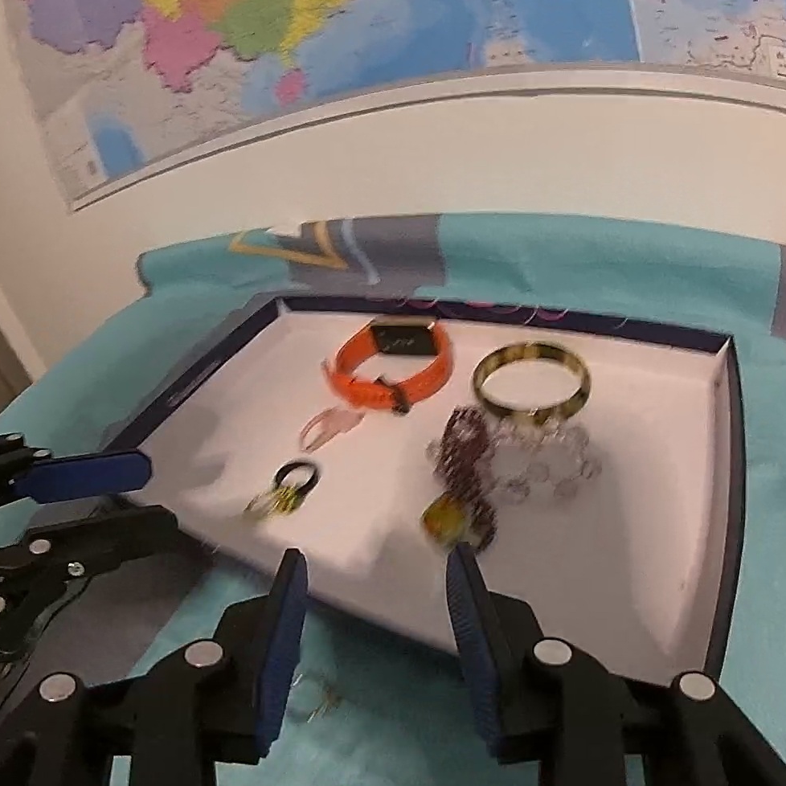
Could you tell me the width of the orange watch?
around 6.9 centimeters
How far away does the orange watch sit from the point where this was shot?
around 28.8 centimeters
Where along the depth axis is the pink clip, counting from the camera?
around 26.4 centimeters
